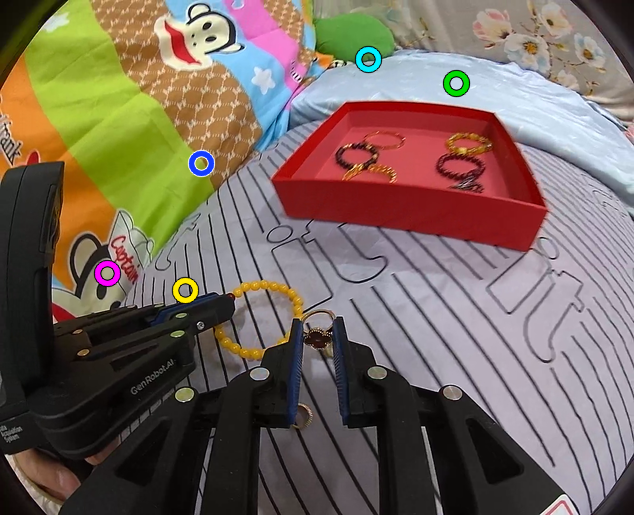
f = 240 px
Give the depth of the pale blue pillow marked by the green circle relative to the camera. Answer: 377 millimetres, roughly.
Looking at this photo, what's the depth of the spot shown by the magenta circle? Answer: Somewhere near 251 millimetres.
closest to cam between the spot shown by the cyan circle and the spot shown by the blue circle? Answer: It looks like the spot shown by the blue circle is nearer.
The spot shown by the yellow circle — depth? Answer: I'd say 224 millimetres.
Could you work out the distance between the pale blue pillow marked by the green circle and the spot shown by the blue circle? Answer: 560 millimetres or so.
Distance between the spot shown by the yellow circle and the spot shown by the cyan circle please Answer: It's about 995 millimetres.
